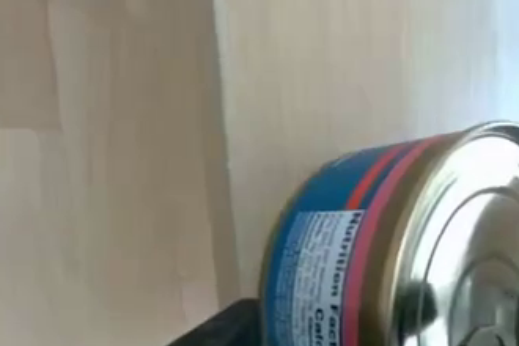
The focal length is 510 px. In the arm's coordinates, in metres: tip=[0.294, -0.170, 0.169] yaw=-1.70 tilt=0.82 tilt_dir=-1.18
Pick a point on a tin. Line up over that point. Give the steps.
Tin: pixel (420, 304)
Going straight down, the gripper lands at: (380, 328)
Offset right in the picture ≈ -0.003 m
Offset up in the picture ≈ 0.007 m
Picture right, in the arm's axes = (cos(yaw), sin(yaw)) = (cos(-1.70), sin(-1.70)) = (-0.129, -0.992)
Picture up, in the arm's axes = (-sin(yaw), cos(yaw)) = (0.992, -0.129)
Move = offset right * picture right + offset up * picture up = -0.003 * (-0.129, -0.992) + 0.007 * (0.992, -0.129) = (0.007, 0.002) m
Target = tip + move = (0.294, -0.170) + (0.007, 0.002) = (0.301, -0.168) m
Length of the move = sqrt(0.007^2 + 0.002^2) = 0.007 m
Lined up before the move (within 0.02 m)? 0.007 < 0.02, so yes
